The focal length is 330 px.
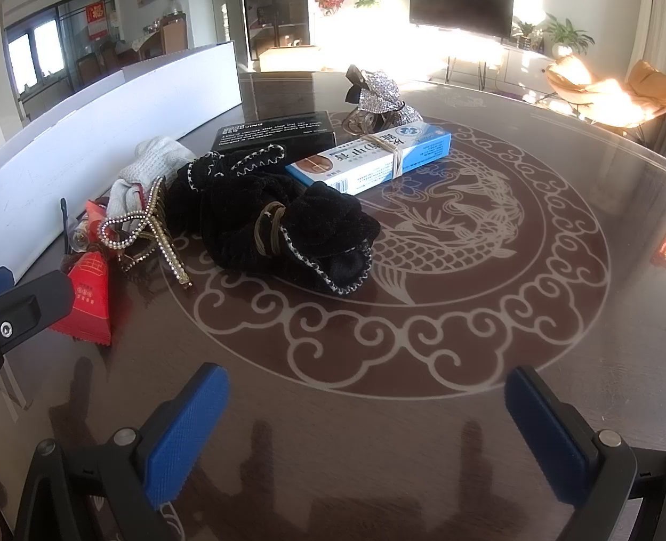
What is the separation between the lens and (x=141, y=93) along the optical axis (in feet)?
0.834

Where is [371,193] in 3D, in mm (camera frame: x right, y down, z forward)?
(25, -52, 216)

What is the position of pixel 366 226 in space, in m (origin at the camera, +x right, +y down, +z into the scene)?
(0.015, -0.019, 0.143)

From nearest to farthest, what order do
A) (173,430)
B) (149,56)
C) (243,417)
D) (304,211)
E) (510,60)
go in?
1. (173,430)
2. (243,417)
3. (304,211)
4. (510,60)
5. (149,56)

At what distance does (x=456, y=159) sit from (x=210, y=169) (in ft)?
0.627

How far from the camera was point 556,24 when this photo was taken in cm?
151.3

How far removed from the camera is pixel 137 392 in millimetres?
126

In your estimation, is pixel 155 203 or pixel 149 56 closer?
pixel 155 203

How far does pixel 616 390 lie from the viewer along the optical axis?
0.102m

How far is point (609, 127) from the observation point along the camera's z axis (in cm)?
132.3

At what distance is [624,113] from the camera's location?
1.011 metres

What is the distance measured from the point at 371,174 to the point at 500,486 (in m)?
0.192

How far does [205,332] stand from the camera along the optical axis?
5.83 inches

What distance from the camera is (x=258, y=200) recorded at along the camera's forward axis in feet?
0.509

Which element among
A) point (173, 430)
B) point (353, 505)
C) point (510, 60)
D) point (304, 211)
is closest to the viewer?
point (173, 430)

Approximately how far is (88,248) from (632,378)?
1.031ft

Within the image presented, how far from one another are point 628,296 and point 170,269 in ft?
0.914

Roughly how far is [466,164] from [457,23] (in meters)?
2.707

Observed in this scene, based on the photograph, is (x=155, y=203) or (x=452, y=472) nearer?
(x=452, y=472)

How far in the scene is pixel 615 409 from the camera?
0.096 metres

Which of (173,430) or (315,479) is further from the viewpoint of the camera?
(315,479)

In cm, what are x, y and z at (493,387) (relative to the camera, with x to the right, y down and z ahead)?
(6.5, 4.8, 11.7)

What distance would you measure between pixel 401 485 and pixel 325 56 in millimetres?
3195
